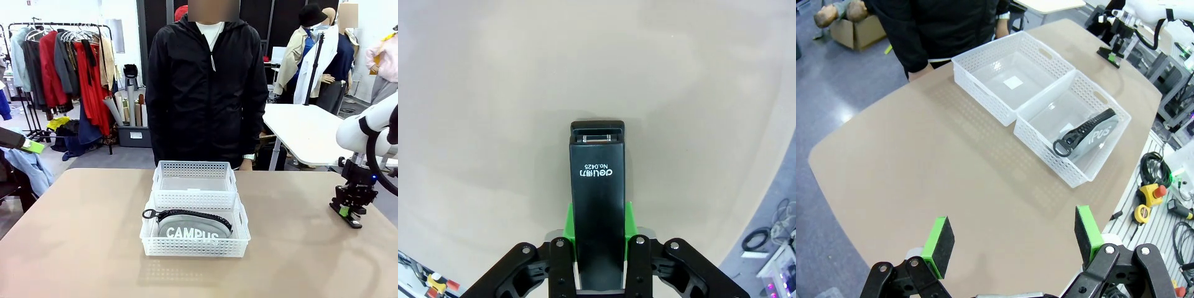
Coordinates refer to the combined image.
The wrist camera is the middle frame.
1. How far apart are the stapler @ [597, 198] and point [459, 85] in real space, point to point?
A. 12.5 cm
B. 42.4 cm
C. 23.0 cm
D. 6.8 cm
A.
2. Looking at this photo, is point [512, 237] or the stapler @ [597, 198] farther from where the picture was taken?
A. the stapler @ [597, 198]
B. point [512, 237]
B.
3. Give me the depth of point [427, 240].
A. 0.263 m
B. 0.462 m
A.
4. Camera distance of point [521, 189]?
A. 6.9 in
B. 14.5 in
A.
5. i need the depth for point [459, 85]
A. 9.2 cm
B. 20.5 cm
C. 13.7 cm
C.
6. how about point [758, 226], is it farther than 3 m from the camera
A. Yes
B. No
B.
